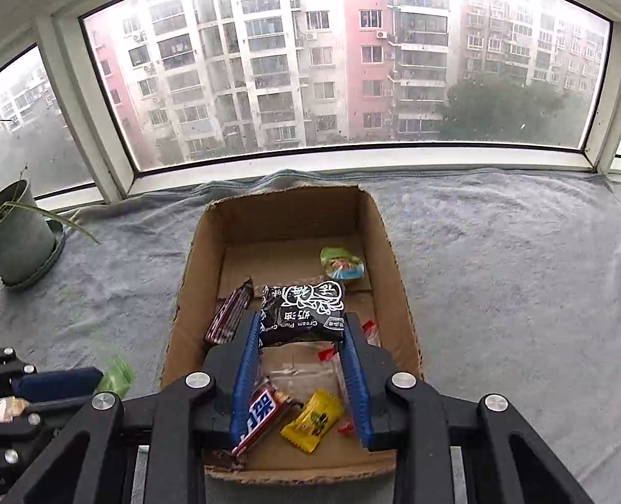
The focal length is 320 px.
How far does the camera sit from the surface at (272, 63)? Report lengths in cm. Answer: Its depth is about 35.5 cm.
Where along the depth axis is the surface at (308, 158), counting from the camera? Report lengths in cm. Answer: Its depth is about 44.4 cm.
Need depth of the surface at (303, 123) from the camera. Report lengths in cm. Answer: Around 42.3 cm.
Work out how far the surface at (303, 123) is from the surface at (308, 158). Report lengths in cm. Answer: I'd say 5.1 cm.
If you measured from the camera, would the surface at (247, 268) or the surface at (201, 169) be closer? Answer: The surface at (247, 268), by the look of it.
